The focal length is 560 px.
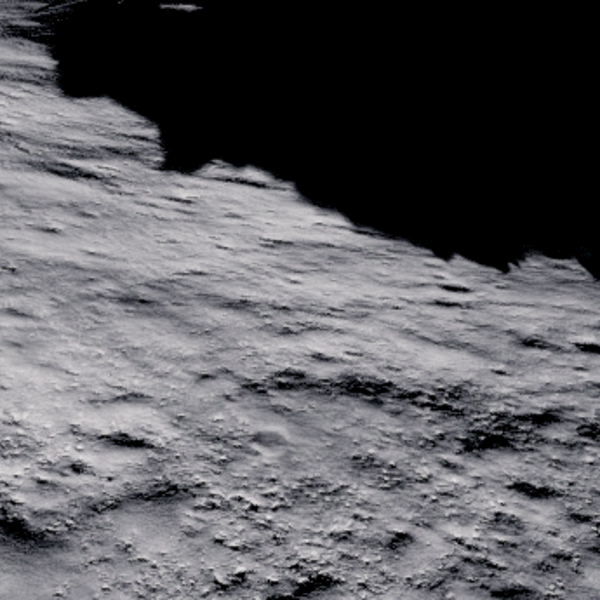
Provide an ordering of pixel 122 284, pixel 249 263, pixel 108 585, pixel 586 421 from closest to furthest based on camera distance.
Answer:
pixel 108 585, pixel 586 421, pixel 122 284, pixel 249 263

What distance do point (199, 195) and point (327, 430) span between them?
11856mm

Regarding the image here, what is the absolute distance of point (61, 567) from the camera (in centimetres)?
575

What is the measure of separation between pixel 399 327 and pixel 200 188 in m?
10.0

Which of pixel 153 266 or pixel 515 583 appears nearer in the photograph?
pixel 515 583

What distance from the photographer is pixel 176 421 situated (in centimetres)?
830

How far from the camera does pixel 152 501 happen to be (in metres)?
6.81

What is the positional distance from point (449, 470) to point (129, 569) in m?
4.68

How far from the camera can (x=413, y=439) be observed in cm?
875

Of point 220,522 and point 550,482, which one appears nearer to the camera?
point 220,522

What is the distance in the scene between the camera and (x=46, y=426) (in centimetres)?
761

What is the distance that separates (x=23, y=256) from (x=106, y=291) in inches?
95.4

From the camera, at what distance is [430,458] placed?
27.6 feet

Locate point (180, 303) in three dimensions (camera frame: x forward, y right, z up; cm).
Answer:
(1151, -253, -9)

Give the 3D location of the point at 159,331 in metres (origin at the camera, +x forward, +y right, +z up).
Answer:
(10.46, -2.70, -0.61)

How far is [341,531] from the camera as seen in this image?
6950mm

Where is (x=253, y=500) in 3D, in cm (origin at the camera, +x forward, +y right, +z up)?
(719, -63, -263)

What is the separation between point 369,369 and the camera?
10.3 m

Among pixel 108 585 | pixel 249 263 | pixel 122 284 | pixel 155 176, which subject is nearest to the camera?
pixel 108 585

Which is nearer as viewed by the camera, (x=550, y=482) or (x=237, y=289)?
(x=550, y=482)

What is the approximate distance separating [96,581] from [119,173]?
16121 mm

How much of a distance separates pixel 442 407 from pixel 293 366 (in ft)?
8.84

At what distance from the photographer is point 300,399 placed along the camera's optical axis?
9.23 m
